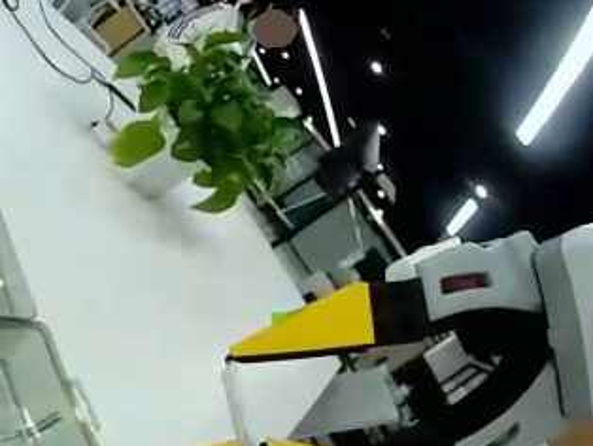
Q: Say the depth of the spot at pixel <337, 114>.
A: 5719 millimetres.
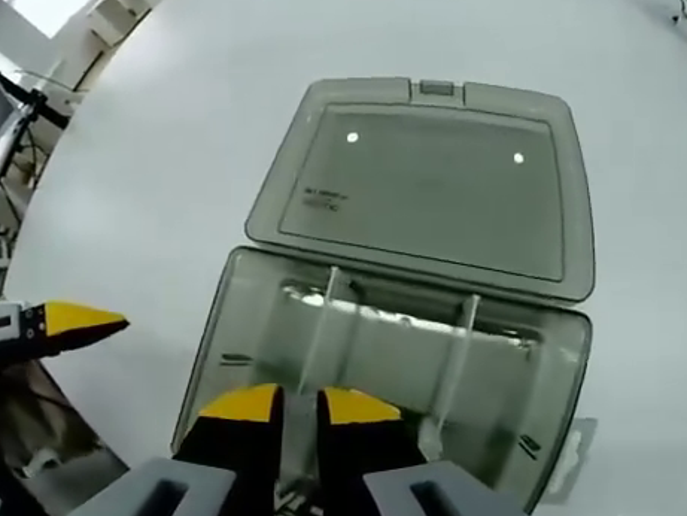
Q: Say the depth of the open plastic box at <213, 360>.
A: 138 millimetres.
